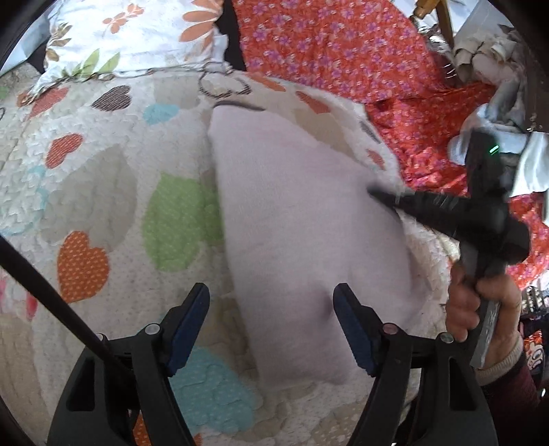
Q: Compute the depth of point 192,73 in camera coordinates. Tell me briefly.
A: Estimated at 29.1 cm.
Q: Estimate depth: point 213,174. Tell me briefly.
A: About 20.0 cm.
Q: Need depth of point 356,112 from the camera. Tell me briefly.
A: Maybe 51.6 cm.
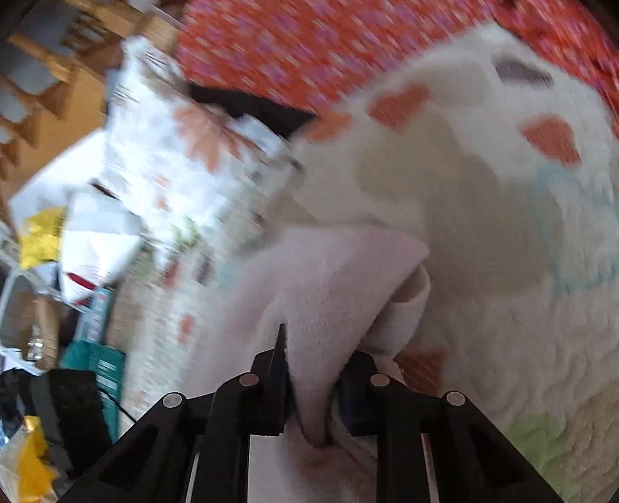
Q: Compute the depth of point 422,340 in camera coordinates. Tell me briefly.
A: Estimated at 14.1 cm.
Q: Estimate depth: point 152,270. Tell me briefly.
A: About 66.6 cm.
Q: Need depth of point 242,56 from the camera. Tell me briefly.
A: Maybe 31.5 cm.
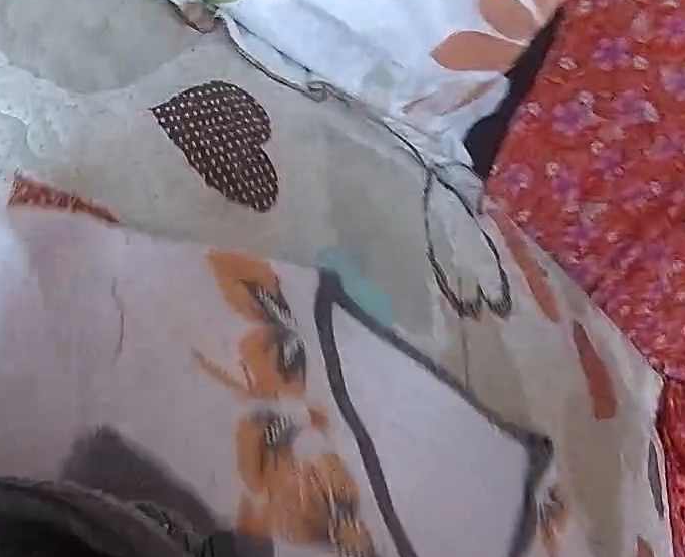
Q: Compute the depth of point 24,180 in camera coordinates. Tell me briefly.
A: Estimated at 19.5 cm.
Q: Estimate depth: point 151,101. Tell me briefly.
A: About 26.4 cm.
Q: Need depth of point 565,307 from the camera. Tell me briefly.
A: Maybe 53.3 cm.
